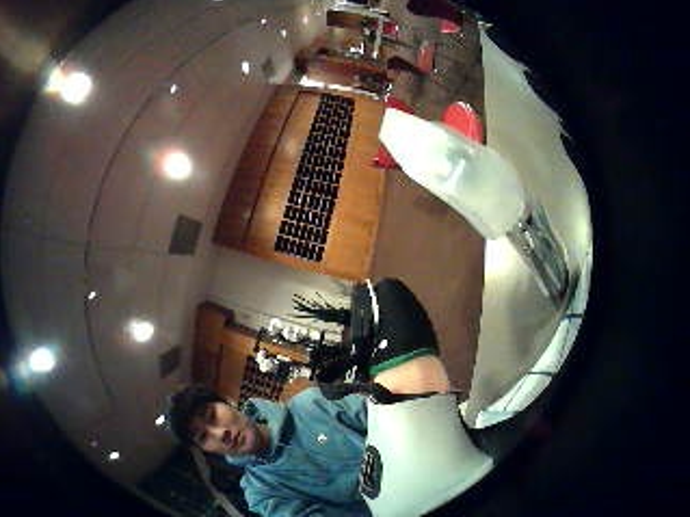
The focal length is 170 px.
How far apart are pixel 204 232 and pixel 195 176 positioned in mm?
1094

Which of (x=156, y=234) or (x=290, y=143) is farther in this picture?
(x=290, y=143)

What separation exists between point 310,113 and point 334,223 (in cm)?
250.5

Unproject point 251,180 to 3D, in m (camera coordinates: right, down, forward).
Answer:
(-1.708, -1.494, 2.631)

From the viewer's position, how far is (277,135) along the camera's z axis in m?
2.641

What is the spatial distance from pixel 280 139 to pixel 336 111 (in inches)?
54.91

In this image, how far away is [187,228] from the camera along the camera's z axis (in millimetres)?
1838

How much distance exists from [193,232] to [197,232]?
10.4 centimetres

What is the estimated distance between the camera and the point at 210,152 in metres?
1.711

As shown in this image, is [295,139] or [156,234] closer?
[156,234]

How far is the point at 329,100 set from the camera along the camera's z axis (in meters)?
2.768

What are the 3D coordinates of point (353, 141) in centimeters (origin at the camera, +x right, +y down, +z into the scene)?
(27.6, -230.9, 291.8)

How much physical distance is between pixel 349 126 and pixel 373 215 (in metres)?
1.955

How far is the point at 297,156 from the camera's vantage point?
2.769 metres

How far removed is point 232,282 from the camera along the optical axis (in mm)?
2958

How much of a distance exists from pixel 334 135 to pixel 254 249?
9.135 feet

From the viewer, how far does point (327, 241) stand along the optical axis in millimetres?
2955

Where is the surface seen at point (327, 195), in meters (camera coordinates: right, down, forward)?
(-0.284, -1.142, 2.918)

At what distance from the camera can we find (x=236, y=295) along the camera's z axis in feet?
9.823

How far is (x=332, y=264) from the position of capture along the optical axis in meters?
2.993
